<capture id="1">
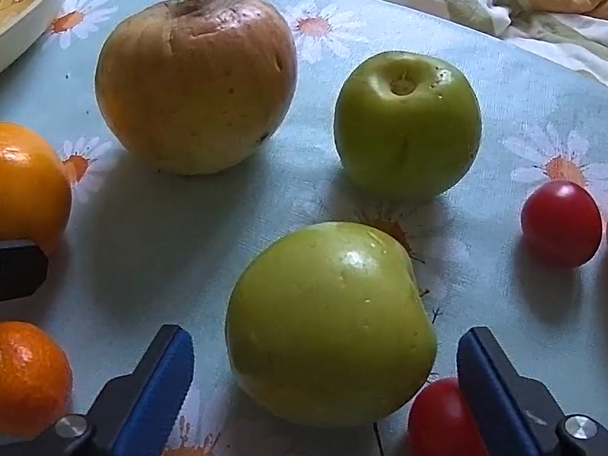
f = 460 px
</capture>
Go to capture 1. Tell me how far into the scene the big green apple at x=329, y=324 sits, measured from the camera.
About 3.8 inches
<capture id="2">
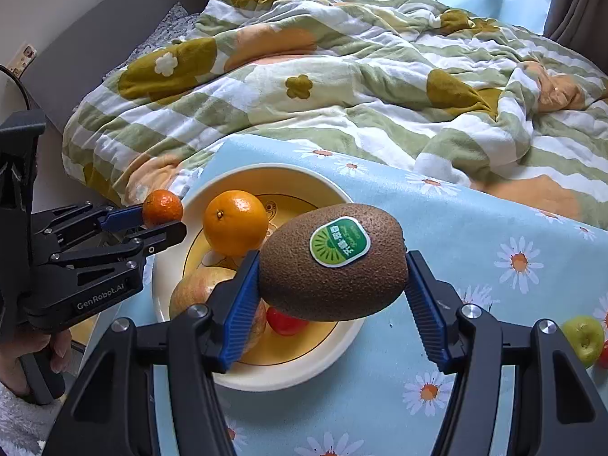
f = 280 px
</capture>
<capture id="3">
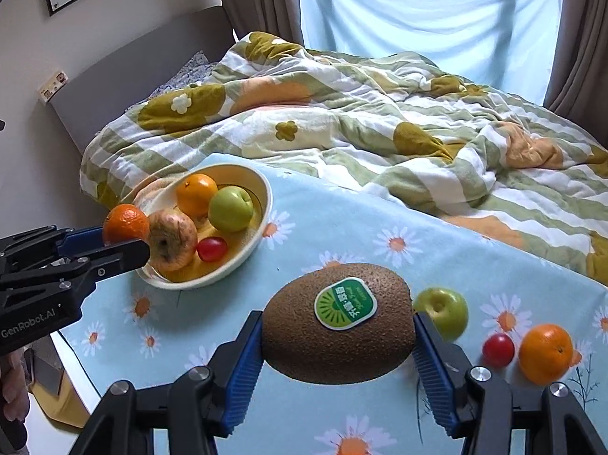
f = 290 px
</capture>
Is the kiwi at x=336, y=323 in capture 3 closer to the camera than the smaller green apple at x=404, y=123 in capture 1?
Yes
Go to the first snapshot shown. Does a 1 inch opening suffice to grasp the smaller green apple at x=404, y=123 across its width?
No
